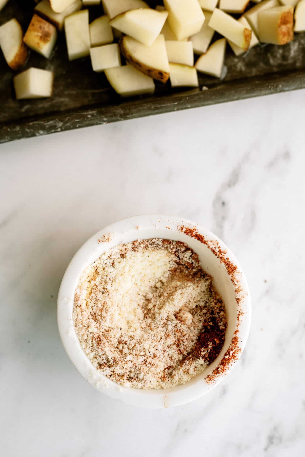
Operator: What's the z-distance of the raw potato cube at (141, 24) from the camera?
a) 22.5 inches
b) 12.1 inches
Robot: b) 12.1 inches
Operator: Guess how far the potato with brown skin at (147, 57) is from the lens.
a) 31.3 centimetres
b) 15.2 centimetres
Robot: a) 31.3 centimetres
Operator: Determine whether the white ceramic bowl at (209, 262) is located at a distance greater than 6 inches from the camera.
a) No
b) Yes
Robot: b) Yes
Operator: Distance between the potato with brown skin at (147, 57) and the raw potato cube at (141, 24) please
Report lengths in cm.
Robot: 1.6 centimetres.
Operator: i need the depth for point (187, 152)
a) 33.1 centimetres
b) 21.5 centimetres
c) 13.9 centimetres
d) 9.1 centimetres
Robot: a) 33.1 centimetres
